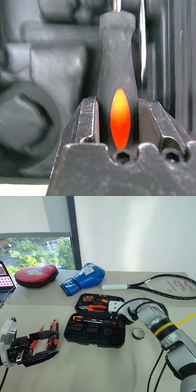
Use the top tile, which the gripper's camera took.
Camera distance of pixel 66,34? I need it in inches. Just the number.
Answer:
4.3
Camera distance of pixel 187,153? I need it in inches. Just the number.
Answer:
2.0
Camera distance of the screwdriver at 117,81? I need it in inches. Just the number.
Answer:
3.4
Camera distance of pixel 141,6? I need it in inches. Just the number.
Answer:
4.3
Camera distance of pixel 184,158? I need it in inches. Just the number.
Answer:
2.0
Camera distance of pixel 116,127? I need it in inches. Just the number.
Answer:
3.3
